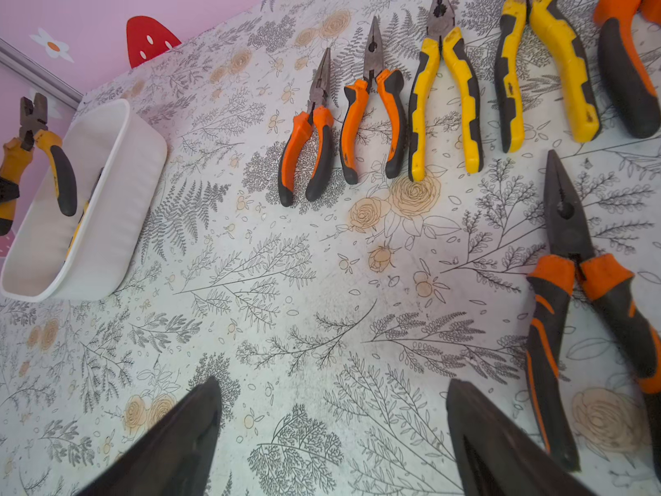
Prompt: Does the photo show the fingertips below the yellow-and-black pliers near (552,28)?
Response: Yes.

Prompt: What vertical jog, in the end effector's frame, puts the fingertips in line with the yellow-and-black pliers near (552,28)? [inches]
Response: 5.0 in up.

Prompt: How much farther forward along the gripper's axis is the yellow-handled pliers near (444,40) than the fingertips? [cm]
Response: 21.5 cm.

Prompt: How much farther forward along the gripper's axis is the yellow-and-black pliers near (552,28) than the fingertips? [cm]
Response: 17.7 cm.

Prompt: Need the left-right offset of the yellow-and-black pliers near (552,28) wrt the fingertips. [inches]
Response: 6.1 in to the right.

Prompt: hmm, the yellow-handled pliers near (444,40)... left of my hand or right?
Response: Right.

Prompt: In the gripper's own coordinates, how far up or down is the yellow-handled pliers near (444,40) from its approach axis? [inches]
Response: 4.9 in up.

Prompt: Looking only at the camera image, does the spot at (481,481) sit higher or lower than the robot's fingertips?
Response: Lower.

